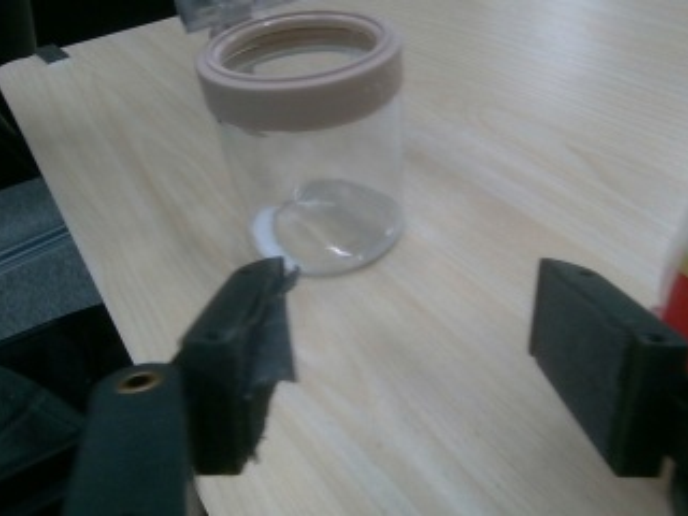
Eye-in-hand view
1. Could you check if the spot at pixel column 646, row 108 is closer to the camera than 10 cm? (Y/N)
N
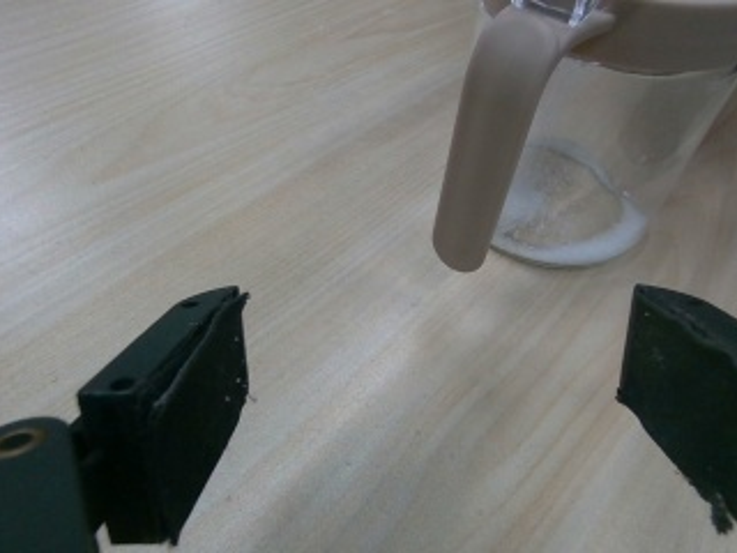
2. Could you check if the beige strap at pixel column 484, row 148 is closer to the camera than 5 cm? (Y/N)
N
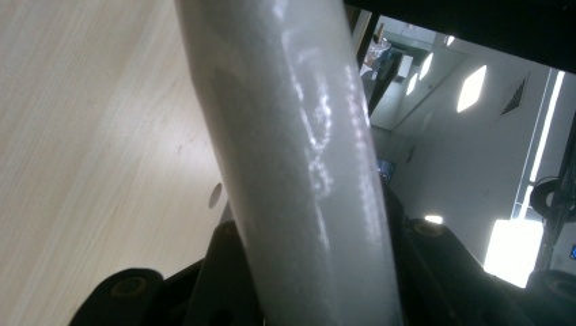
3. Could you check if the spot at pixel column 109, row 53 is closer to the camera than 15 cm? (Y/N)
N
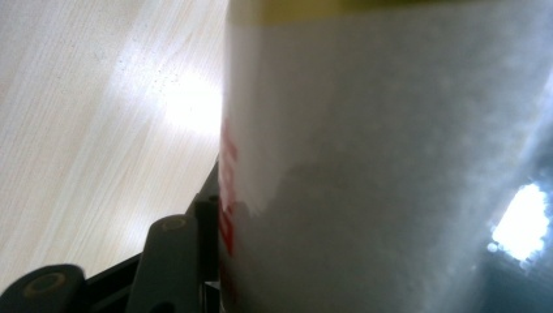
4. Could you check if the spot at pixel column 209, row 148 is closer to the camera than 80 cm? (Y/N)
Y
